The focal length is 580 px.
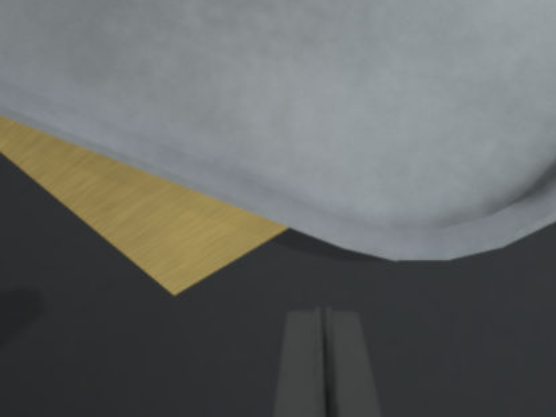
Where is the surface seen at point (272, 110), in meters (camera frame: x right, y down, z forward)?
(-0.002, -0.032, 0.192)

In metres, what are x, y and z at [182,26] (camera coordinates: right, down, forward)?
(-0.029, -0.055, 0.176)

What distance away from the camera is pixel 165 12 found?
174 millimetres

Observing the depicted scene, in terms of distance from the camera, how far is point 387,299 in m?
0.248

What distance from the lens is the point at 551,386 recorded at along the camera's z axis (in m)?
0.279

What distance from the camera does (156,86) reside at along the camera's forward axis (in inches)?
7.41

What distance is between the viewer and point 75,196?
0.219 metres

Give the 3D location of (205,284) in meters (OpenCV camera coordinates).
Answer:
(-0.030, 0.032, 0.246)

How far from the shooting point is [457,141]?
19.7cm

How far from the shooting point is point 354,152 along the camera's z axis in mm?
201

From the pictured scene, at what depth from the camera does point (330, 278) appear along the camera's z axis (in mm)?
241

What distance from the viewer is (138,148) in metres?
0.194
